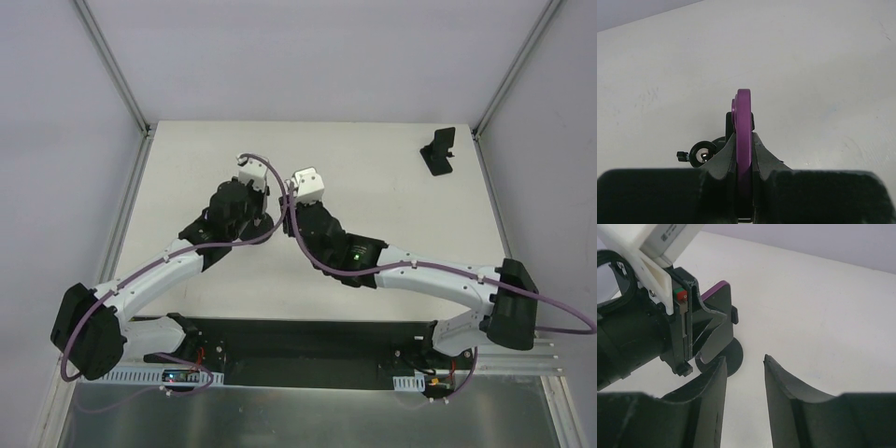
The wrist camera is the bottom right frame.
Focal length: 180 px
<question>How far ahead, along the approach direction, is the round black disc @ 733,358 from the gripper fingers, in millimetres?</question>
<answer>Approx. 146 mm</answer>
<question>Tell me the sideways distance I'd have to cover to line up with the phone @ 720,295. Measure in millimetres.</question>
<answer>29 mm left</answer>
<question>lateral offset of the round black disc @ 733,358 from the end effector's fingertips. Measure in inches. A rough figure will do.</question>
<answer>1 in left</answer>
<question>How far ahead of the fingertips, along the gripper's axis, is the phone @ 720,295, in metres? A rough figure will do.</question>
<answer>Approx. 0.09 m</answer>
